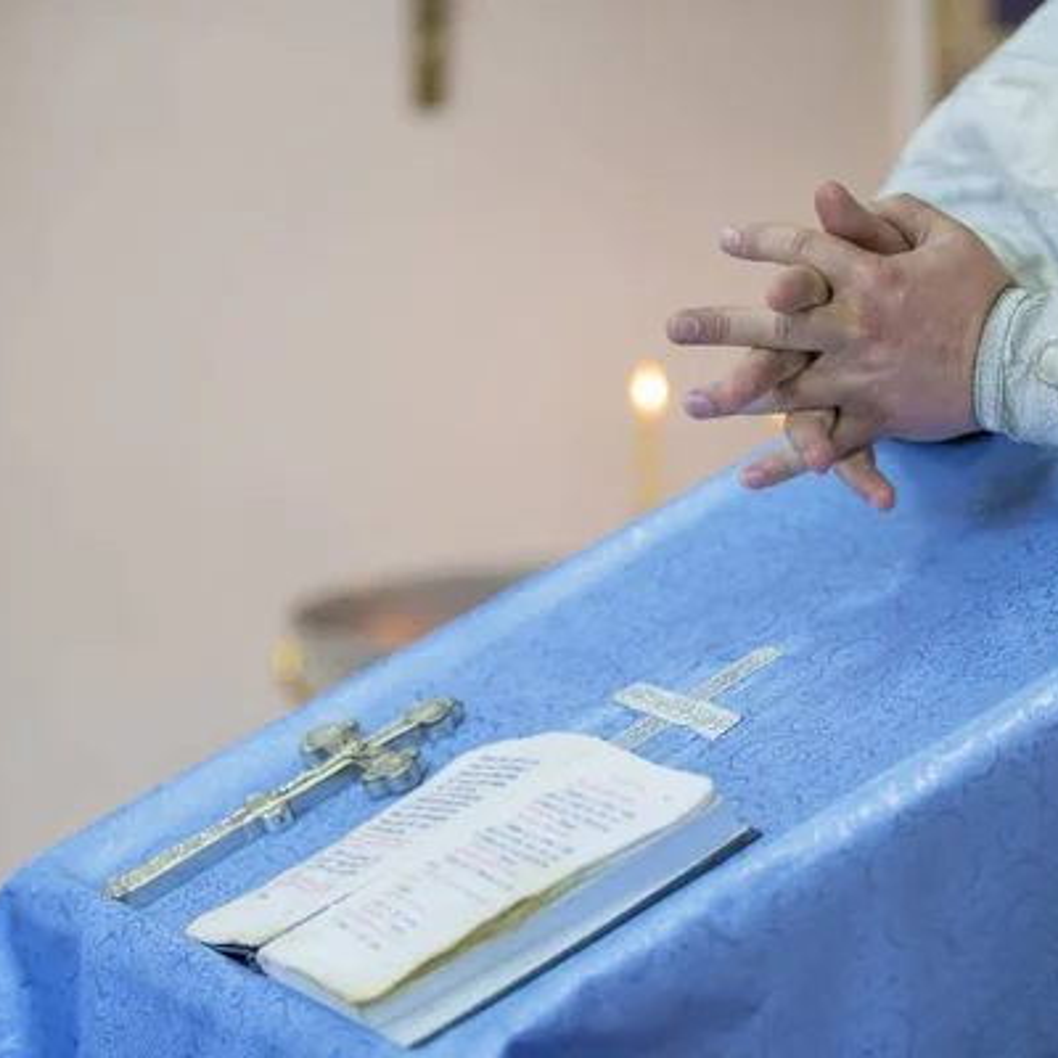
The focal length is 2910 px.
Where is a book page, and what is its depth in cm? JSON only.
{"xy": [488, 871], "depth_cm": 119.3}
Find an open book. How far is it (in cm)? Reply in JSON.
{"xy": [480, 879], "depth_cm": 119.0}
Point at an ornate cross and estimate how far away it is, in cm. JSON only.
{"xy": [300, 794], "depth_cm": 140.1}
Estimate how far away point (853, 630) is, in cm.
139.1
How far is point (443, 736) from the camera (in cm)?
144.2
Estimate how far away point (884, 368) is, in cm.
142.7
